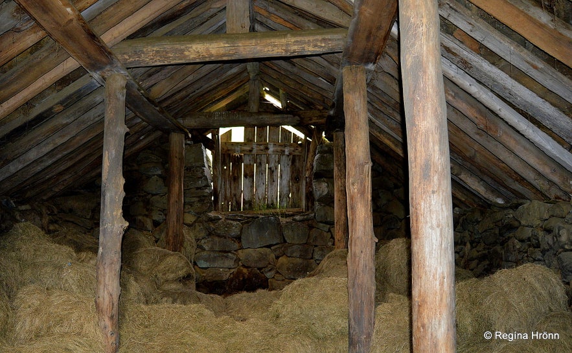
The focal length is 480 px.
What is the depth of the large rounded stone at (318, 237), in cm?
793.0
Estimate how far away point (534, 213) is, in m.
4.61
